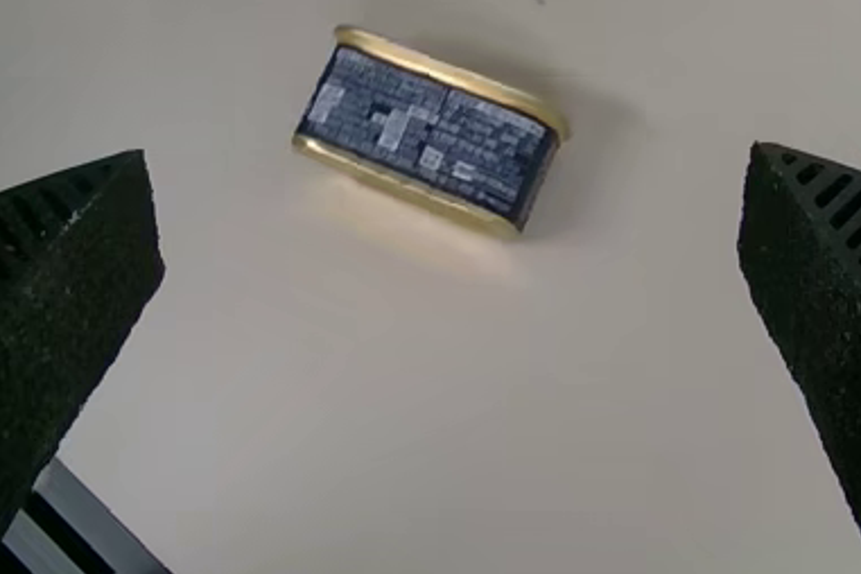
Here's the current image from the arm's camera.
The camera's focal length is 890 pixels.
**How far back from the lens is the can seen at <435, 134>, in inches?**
approx. 13.1 in

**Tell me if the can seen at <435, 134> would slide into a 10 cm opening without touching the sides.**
yes

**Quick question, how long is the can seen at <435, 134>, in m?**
approx. 0.093 m

